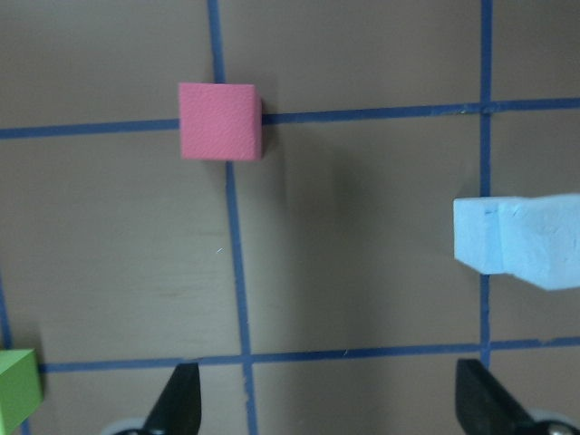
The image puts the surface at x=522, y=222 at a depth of 336 mm.
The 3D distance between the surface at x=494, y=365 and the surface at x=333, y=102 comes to 308 mm.
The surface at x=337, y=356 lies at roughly 426 mm from the camera.
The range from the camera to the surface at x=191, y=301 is 419 mm.
